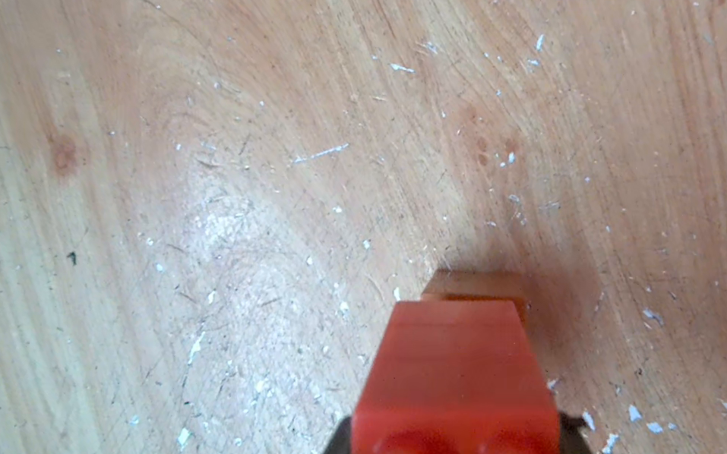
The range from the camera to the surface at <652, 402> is 165 mm.
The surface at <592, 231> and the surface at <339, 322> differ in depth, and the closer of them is the surface at <592, 231>.
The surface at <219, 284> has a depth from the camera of 205 mm.
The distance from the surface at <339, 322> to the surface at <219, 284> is 47 mm.
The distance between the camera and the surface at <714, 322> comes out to 156 mm.
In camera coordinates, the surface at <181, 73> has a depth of 200 mm.
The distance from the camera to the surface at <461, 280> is 178 mm.
